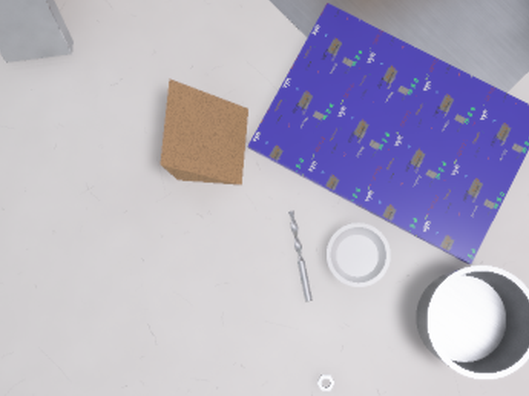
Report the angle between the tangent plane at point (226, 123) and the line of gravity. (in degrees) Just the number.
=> 38
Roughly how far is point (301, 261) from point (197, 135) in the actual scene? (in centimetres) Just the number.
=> 14.3
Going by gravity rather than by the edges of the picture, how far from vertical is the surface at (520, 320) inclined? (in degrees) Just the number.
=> 2
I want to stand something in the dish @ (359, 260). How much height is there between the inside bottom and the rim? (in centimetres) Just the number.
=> 1.4
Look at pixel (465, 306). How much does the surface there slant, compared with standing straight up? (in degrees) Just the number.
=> 90
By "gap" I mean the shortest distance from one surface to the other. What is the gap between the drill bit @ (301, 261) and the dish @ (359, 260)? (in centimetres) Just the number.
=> 2.1
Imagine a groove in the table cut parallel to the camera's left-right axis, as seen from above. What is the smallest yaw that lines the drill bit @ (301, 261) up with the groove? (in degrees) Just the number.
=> 79
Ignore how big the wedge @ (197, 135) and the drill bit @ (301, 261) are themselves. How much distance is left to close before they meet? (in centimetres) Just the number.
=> 4.9
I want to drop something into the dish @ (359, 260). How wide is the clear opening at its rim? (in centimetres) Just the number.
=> 4.9
